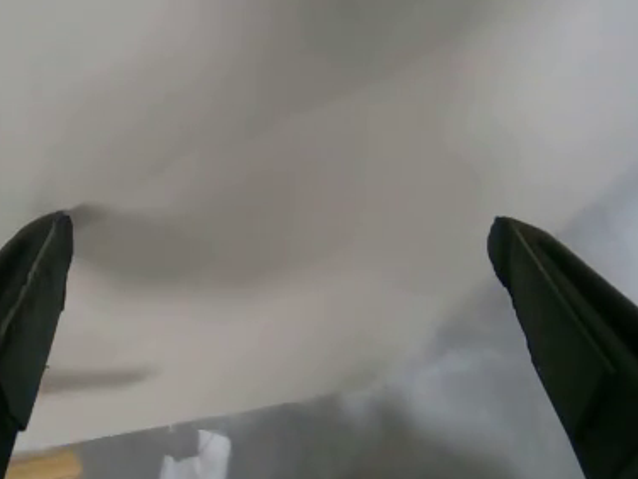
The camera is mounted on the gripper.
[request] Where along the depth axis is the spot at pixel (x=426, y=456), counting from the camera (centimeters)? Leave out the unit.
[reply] 63.6
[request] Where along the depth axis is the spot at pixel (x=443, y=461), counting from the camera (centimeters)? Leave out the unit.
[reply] 62.8
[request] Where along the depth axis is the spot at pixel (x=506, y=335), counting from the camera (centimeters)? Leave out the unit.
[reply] 62.4
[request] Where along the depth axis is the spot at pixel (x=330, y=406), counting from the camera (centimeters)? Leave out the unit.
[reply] 68.0
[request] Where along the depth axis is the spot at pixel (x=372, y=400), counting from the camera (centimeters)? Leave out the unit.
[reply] 66.5
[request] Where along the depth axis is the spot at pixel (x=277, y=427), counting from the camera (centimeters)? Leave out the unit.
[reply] 71.0
